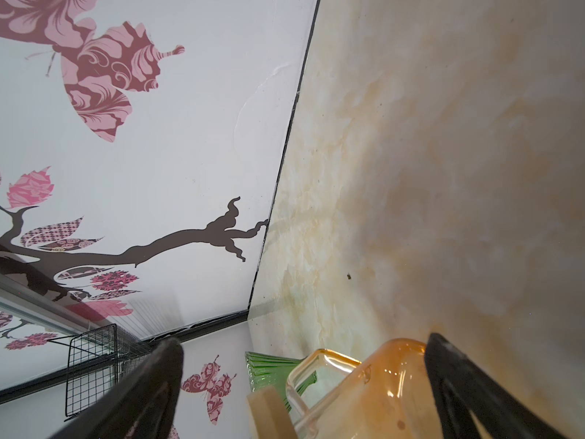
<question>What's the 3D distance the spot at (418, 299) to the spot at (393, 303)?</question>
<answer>2.4 centimetres or so.</answer>
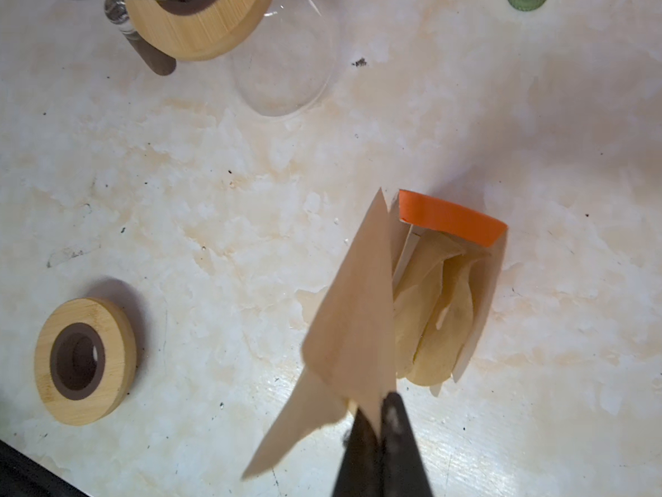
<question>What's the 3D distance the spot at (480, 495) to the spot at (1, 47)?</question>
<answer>63.8 centimetres or so.</answer>
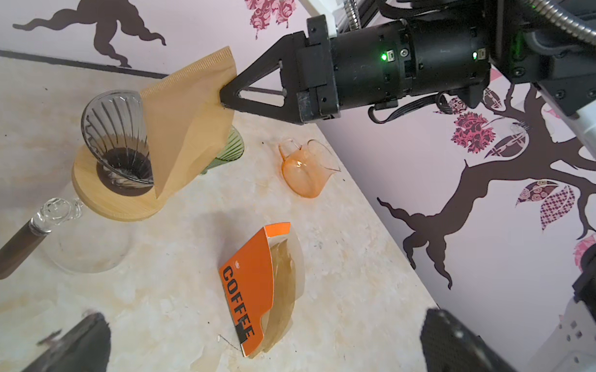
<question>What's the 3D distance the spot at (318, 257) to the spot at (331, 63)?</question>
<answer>45.9 centimetres or so.</answer>
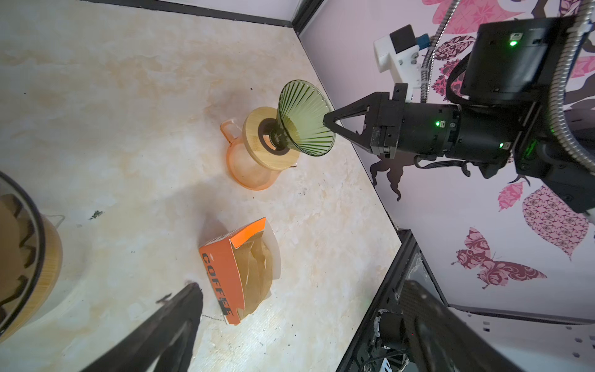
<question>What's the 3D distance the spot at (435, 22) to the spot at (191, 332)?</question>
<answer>65.7 centimetres or so.</answer>
